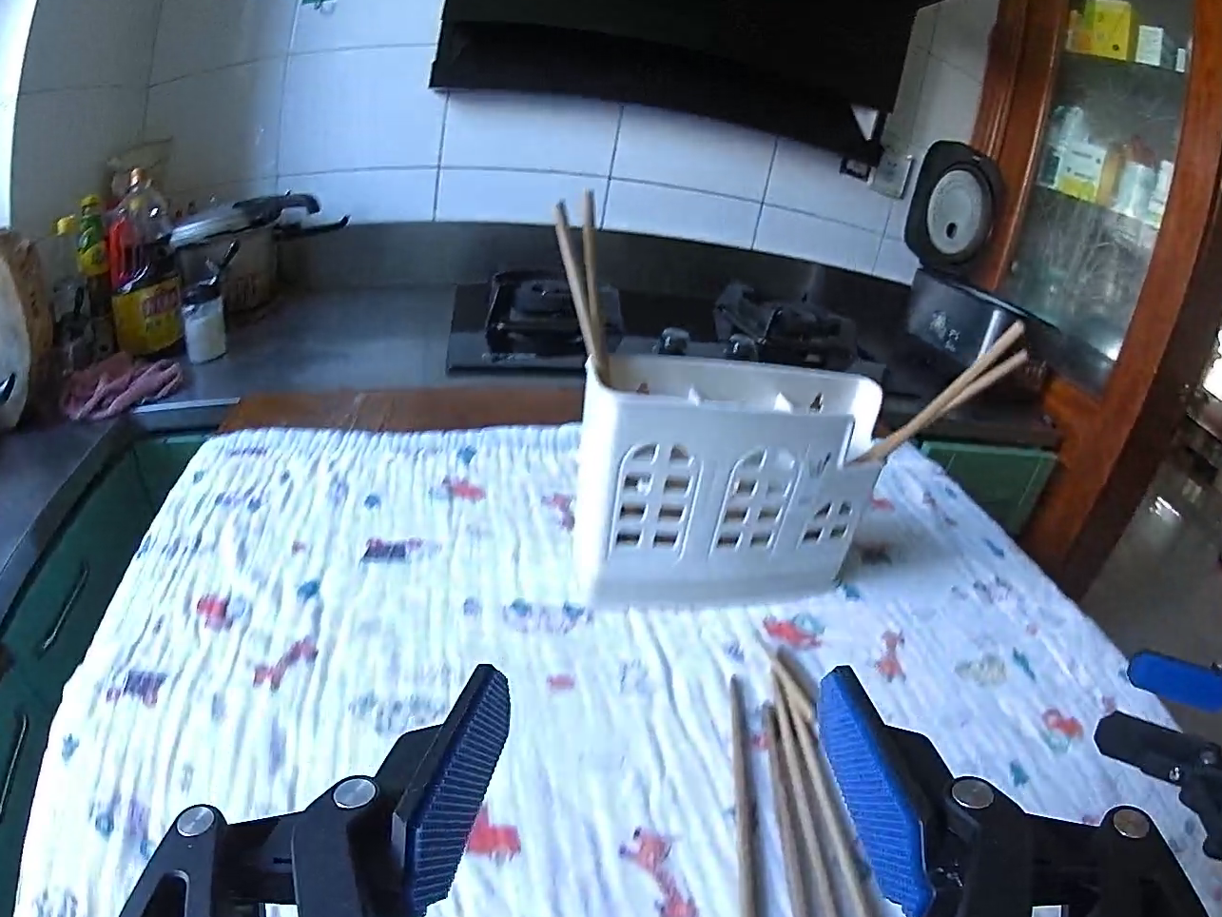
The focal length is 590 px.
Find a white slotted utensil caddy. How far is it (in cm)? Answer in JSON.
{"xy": [718, 484], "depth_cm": 33.2}
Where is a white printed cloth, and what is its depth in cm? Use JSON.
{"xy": [317, 587], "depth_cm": 33.4}
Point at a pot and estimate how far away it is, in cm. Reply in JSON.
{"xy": [206, 235], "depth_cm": 62.1}
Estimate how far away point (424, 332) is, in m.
0.773
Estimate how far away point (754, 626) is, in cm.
37.7
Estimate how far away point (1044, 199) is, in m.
0.990
